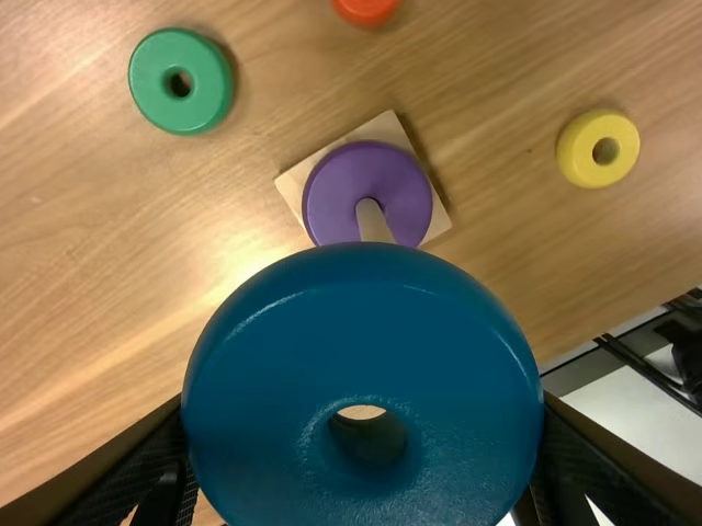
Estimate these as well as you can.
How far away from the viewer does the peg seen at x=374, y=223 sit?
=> 8.1 in.
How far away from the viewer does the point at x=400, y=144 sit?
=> 10.2 in.
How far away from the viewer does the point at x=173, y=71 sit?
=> 9.6 in.
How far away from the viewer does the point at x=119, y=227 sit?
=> 11.2 in.
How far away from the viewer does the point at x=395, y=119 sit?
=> 10.0 in.
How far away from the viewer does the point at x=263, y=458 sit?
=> 2.9 in.
